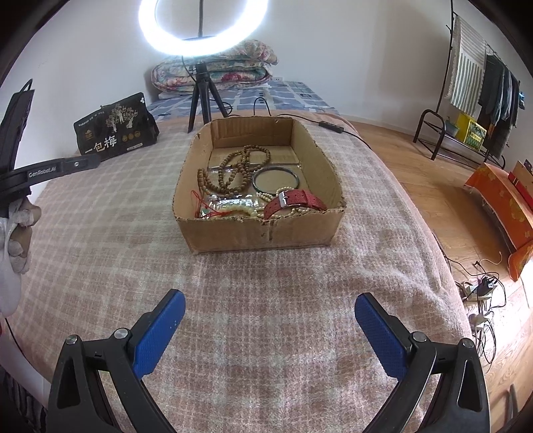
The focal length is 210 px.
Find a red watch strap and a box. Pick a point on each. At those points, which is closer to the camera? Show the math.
Red watch strap: at (293, 197), depth ≈ 18.6 cm
Box: at (289, 142), depth ≈ 37.2 cm
Comparison: 18.6 < 37.2
Closer: red watch strap
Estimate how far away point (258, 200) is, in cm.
26.8
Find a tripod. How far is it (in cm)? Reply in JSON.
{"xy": [204, 85], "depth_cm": 34.6}
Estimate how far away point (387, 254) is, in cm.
21.8
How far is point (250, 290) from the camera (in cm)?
19.0
